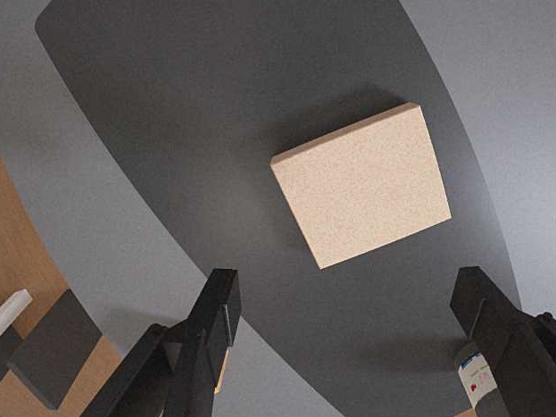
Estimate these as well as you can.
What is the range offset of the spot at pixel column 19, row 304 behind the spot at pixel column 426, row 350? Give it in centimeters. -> 118.1 cm
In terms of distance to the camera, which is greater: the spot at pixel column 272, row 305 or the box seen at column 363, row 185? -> The spot at pixel column 272, row 305
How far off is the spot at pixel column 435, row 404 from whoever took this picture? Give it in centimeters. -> 34.8 cm
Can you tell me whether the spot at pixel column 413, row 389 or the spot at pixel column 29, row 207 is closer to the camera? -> The spot at pixel column 29, row 207
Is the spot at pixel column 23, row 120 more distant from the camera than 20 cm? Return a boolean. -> True
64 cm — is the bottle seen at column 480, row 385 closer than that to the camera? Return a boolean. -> True
